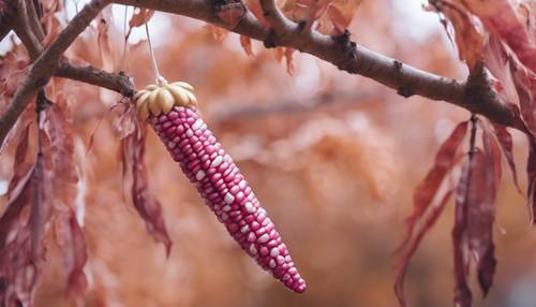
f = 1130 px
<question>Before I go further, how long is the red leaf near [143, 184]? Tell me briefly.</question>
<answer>At full length, the red leaf near [143, 184] measures close to 11.5 cm.</answer>
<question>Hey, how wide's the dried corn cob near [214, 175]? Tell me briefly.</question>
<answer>For the dried corn cob near [214, 175], the width is 2.9 cm.</answer>
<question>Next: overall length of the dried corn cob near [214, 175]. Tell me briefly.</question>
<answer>The longest measurement of the dried corn cob near [214, 175] is around 16.8 cm.</answer>
